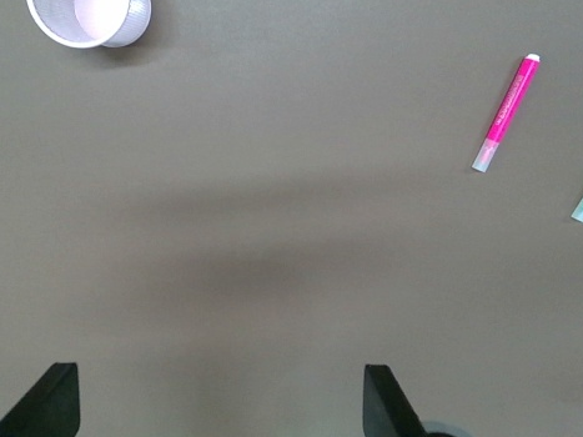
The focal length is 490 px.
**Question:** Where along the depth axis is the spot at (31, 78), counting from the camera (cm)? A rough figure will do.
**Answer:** 49 cm

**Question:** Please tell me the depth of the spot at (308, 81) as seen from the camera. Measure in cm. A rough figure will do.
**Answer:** 51 cm

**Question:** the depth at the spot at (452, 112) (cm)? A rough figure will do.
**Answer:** 53 cm

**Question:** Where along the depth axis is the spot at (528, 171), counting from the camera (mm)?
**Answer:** 561 mm

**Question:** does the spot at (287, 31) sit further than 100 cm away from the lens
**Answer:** No

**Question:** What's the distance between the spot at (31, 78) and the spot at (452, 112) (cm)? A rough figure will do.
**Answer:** 46 cm

